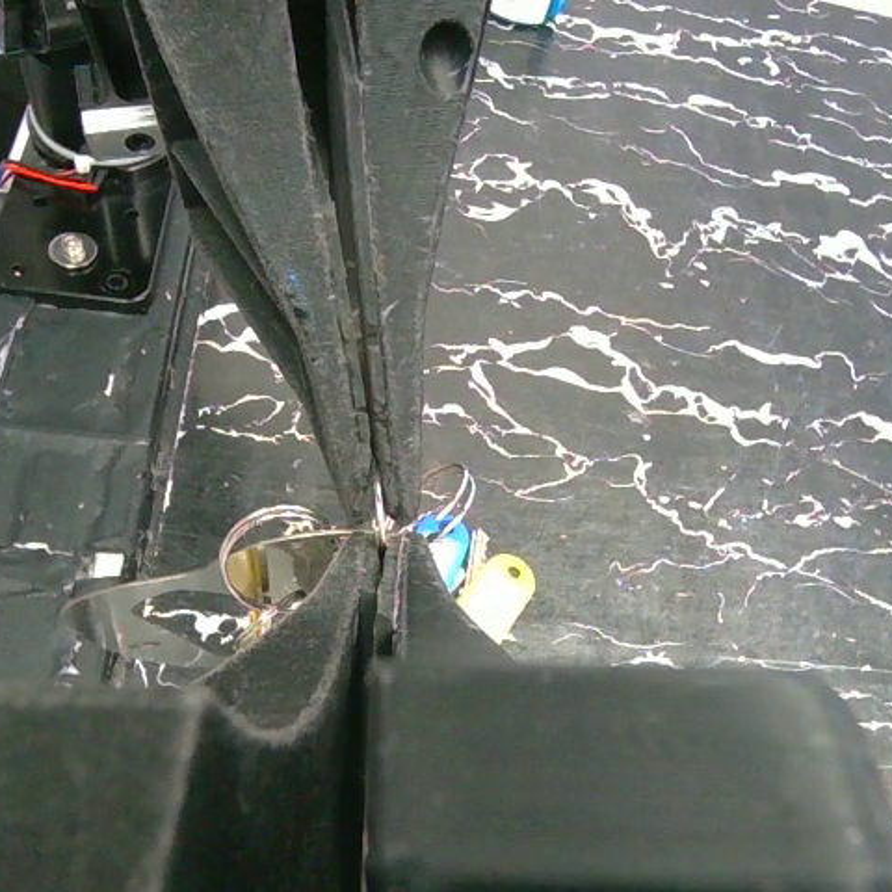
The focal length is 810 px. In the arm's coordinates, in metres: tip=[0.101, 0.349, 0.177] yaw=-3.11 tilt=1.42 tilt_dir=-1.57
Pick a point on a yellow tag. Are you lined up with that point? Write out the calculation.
Yellow tag: at (498, 593)
Where the gripper would land, going straight down: (310, 735)
Offset right in the picture ≈ 0.071 m
Offset up in the picture ≈ 0.057 m
Picture right, in the arm's axes = (cos(yaw), sin(yaw)) = (cos(-3.11), sin(-3.11)) = (-1.000, -0.032)
Picture up, in the arm's axes = (-sin(yaw), cos(yaw)) = (0.032, -1.000)
Move = offset right × picture right + offset up × picture up = 0.071 × (-1.000, -0.032) + 0.057 × (0.032, -1.000) = (-0.069, -0.059) m
New position = tip + move = (0.101, 0.349) + (-0.069, -0.059) = (0.032, 0.290) m
Distance to move = √((-0.069)² + (-0.059)²) = 0.091 m
Lined up (within 0.02 m)? 0.091 ≥ 0.02, so no
